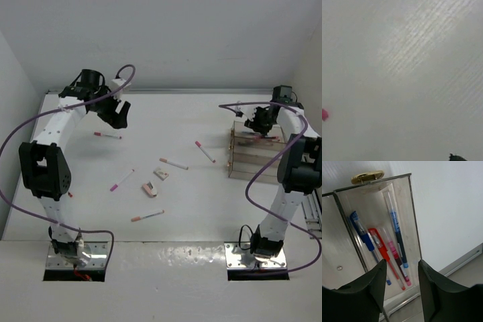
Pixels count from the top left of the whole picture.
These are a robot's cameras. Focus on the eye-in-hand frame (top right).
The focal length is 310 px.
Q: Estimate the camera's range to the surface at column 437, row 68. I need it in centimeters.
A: 31.7
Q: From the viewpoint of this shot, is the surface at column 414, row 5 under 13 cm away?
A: No.
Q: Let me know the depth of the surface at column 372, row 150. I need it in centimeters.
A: 30.7
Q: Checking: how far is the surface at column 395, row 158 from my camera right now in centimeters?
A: 31.0
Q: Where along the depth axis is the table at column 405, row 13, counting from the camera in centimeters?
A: 31.3
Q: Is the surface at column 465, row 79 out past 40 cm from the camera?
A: No.
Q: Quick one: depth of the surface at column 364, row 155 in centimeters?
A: 30.6
